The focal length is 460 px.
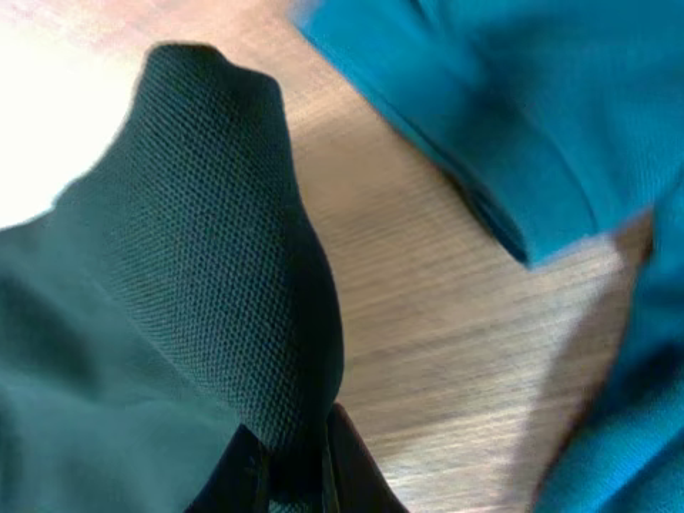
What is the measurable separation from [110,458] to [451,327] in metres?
0.168

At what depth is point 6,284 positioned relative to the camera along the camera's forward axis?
0.196 metres

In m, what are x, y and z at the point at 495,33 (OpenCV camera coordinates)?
(0.042, -0.062, 0.132)

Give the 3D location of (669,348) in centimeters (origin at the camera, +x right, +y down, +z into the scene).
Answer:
(9.3, 2.6, 13.9)

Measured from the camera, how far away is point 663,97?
4.96 inches

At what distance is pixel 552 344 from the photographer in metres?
0.154

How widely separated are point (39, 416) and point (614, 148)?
0.258m

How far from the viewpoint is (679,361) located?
137 mm

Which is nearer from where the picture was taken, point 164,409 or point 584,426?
point 584,426

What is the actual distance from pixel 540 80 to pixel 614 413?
0.099m

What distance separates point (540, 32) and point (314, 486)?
12.7 cm

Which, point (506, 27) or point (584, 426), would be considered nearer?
point (506, 27)

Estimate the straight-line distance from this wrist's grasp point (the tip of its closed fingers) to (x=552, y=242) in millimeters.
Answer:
85

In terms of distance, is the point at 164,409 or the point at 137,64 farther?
the point at 164,409

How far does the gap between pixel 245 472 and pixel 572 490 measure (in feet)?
0.416

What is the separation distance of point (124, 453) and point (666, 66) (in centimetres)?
24.4

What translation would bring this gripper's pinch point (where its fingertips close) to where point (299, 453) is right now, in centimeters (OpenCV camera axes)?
(0.1, -0.1, -1.6)

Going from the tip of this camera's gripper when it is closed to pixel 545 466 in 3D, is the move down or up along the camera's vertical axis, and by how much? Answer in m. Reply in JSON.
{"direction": "down", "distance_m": 0.036}

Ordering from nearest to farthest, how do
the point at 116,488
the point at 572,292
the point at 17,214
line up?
the point at 572,292 < the point at 17,214 < the point at 116,488

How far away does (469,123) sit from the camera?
0.443 ft

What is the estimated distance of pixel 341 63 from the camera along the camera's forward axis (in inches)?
5.65

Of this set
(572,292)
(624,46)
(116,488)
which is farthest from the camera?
(116,488)

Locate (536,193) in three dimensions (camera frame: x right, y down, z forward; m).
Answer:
(0.052, -0.017, 0.129)

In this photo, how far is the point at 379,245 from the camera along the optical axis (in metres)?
0.159

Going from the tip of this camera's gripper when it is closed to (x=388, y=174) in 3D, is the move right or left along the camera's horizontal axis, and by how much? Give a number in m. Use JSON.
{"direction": "right", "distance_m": 0.023}

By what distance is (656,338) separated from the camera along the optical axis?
142 mm

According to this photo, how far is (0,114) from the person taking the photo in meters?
0.180
